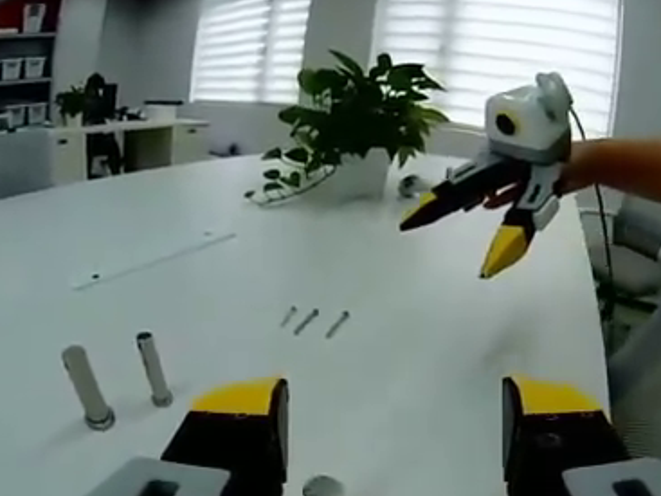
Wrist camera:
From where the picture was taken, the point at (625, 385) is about 28.4 centimeters away.
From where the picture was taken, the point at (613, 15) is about 150.1 centimeters away.
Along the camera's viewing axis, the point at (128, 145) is 340.4 centimeters out.
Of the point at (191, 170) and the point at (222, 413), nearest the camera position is the point at (222, 413).
